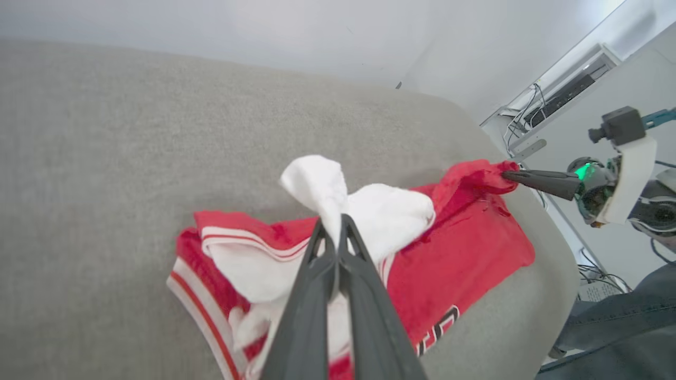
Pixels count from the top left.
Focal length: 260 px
direct distance the surface at <187, 367>–the surface at <53, 168> = 0.161 meters
measured depth of the surface at <180, 151> = 0.218 meters
the surface at <187, 367> depth from viewpoint = 0.145 meters
depth of the surface at <154, 246> = 0.171 meters
nearer the camera, the surface at <163, 187> or the surface at <382, 80> = The surface at <163, 187>
the surface at <53, 168> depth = 0.171 meters
